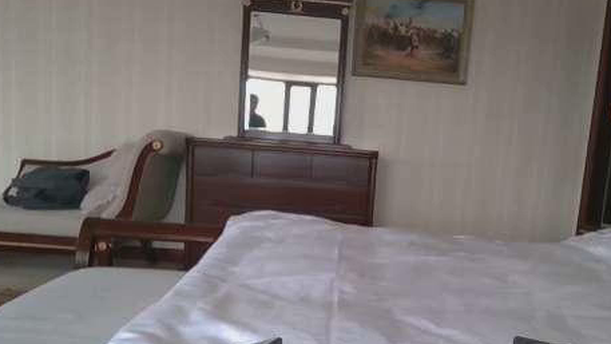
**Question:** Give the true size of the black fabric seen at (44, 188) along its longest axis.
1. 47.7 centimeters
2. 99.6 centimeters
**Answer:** 1

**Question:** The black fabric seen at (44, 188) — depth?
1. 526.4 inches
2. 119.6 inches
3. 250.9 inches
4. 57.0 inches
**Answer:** 2

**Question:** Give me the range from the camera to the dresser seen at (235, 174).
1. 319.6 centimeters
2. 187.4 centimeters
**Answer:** 1

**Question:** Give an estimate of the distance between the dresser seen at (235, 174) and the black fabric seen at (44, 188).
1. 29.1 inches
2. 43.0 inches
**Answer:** 2

